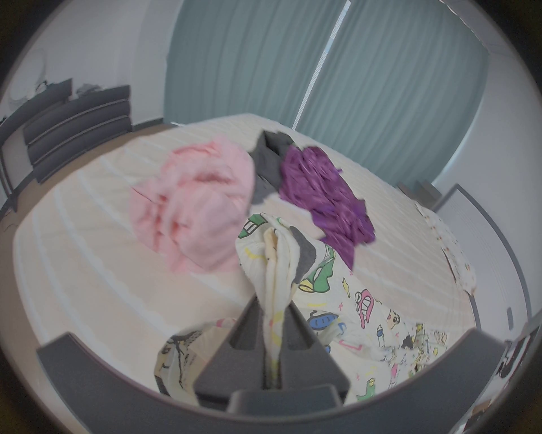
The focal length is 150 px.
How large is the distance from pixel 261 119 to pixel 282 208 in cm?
100.0

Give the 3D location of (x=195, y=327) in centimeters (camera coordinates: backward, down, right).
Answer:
(-12.9, 12.5, -8.4)

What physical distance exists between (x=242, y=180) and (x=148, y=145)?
35.9 cm

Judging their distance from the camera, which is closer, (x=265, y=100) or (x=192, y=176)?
(x=192, y=176)

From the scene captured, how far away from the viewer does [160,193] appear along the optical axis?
0.550 ft

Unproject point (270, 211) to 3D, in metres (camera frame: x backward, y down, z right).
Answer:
(-0.304, -0.011, 0.000)

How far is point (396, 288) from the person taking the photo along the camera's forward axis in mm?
258

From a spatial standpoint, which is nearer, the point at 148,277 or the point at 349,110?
the point at 148,277

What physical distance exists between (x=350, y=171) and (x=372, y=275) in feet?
2.19

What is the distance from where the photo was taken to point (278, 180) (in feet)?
1.08

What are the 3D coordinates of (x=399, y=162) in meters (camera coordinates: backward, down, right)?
(-1.116, -0.551, 1.299)

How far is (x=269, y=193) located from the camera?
332 millimetres

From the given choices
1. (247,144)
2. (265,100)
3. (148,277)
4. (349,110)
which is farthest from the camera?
(265,100)

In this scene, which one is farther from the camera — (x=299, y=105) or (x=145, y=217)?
(x=299, y=105)

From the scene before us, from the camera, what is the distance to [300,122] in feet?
3.88

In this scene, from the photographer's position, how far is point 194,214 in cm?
15.4

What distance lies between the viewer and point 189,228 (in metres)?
0.15

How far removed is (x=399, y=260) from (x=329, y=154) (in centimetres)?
76.0

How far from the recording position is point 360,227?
11.61 inches

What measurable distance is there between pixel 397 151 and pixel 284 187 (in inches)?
59.76

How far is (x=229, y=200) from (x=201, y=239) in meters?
0.06

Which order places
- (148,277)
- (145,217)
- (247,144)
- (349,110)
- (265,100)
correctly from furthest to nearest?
1. (265,100)
2. (349,110)
3. (247,144)
4. (145,217)
5. (148,277)

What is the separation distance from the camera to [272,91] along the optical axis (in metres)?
1.06
